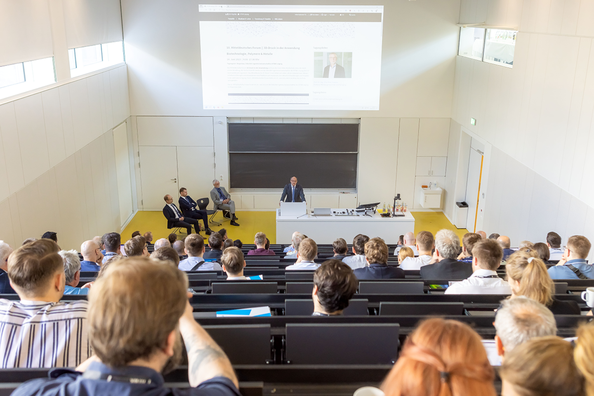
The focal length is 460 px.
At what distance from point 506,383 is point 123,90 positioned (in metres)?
11.1

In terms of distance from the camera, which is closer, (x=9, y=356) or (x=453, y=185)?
(x=9, y=356)

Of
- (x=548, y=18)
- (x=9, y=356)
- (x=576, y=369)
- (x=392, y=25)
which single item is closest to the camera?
(x=576, y=369)

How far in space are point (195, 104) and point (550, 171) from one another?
26.3ft

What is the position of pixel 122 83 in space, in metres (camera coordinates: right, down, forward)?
(-4.13, -2.71, 10.80)

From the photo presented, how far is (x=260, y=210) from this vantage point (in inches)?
480

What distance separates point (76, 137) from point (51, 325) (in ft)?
23.4

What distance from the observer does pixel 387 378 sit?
1.21 meters

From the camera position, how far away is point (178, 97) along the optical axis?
11.4 meters

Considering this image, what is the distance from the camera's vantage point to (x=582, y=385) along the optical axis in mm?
1284

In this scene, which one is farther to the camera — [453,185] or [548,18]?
[453,185]

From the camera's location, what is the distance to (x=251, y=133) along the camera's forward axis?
11703mm

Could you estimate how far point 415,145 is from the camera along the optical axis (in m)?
11.8

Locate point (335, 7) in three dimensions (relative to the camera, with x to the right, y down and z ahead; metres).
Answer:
(0.91, -4.45, 10.66)

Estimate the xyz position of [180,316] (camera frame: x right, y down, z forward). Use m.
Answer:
(-0.30, 0.30, 1.16)

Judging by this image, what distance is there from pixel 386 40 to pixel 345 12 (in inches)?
47.2

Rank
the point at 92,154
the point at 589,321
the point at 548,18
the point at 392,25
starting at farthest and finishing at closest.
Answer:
the point at 392,25 > the point at 92,154 > the point at 548,18 > the point at 589,321

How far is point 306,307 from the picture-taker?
3.13 meters

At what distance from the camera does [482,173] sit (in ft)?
32.5

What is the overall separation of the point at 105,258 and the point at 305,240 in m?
2.27

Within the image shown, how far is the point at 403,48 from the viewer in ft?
36.2

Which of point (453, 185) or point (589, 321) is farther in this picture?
point (453, 185)

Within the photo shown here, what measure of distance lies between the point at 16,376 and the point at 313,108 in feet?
32.9
